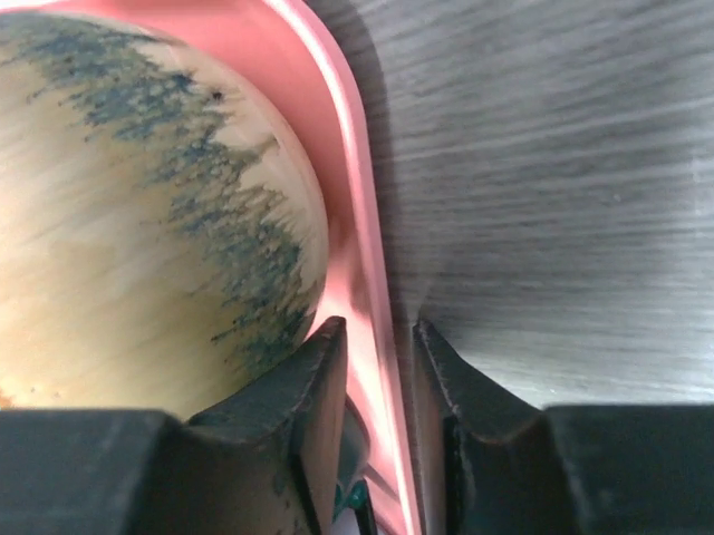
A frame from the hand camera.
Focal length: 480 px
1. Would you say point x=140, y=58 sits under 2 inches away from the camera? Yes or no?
No
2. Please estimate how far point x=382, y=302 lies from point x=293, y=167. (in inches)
2.0
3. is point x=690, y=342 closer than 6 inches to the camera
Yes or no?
Yes
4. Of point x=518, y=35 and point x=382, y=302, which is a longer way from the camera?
point x=382, y=302
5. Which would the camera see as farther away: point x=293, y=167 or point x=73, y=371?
point x=293, y=167
